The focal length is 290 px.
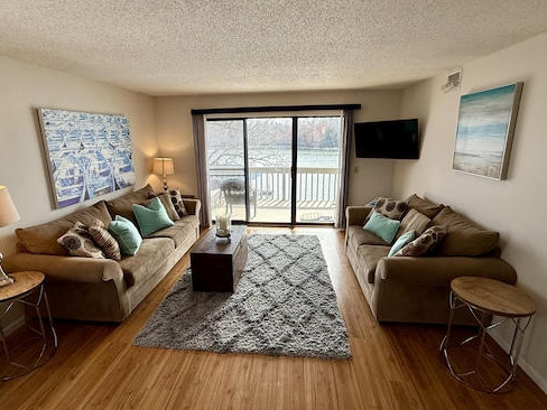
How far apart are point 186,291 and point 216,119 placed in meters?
3.10

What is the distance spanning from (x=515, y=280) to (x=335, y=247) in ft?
7.54

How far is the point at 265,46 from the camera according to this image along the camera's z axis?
230cm

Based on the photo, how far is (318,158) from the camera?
16.9 ft

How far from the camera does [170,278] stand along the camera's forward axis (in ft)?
11.1

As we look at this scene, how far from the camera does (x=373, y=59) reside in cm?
278

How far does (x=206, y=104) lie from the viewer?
490 centimetres

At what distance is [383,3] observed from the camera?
1562mm

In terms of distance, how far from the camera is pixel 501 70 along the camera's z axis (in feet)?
8.08

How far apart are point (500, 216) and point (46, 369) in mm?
3708

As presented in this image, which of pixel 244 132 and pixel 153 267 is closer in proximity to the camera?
pixel 153 267

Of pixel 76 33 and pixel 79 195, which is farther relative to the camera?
pixel 79 195

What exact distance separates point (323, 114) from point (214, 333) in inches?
147

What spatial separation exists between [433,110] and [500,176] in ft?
5.53

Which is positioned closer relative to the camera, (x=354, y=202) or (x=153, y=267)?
(x=153, y=267)

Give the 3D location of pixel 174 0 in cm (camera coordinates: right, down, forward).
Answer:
(-51, -106, 147)

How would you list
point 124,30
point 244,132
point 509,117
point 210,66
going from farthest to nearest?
1. point 244,132
2. point 210,66
3. point 509,117
4. point 124,30

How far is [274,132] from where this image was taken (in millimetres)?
5042

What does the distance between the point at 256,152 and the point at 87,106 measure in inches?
103

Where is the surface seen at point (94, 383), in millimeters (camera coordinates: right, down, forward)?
(-1237, 1232, 1969)

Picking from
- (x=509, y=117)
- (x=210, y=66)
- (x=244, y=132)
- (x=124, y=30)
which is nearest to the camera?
(x=124, y=30)

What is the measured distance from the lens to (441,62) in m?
2.90

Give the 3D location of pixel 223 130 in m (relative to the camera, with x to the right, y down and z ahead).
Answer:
(-0.89, -1.33, 5.09)
